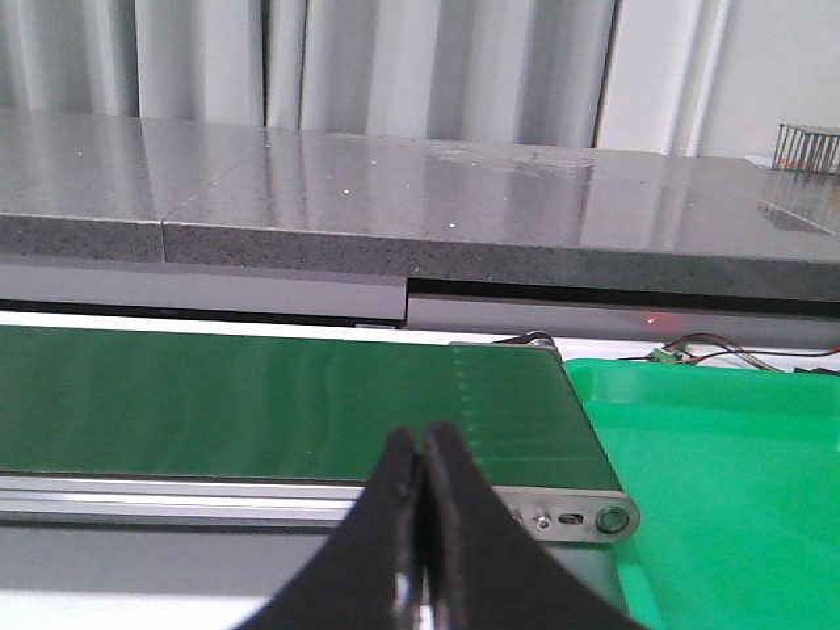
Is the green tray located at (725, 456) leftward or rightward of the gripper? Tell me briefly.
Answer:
Right, that's it.
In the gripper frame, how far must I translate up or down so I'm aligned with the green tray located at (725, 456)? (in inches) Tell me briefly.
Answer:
Shift 7.8 inches down.
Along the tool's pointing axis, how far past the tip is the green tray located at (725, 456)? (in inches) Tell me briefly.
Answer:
Something like 11.9 inches.
